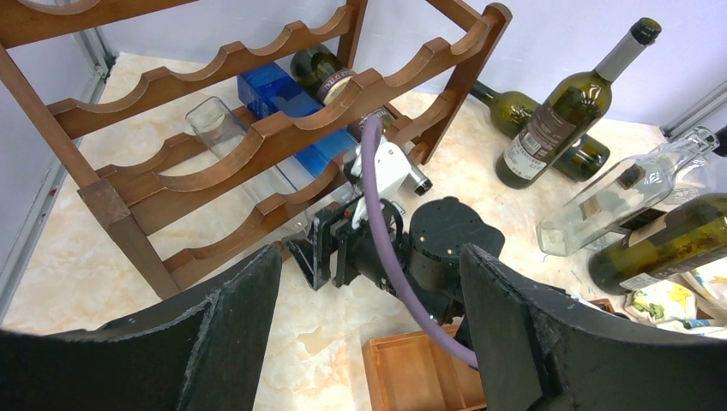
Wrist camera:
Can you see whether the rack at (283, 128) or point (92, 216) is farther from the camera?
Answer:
Farther: point (92, 216)
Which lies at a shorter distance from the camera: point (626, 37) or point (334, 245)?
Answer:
Point (334, 245) sits closer.
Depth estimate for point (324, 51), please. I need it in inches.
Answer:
Approximately 22.9 inches.
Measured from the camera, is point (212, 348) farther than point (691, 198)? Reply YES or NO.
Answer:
NO
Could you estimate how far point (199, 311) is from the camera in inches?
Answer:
Approximately 3.2 inches.
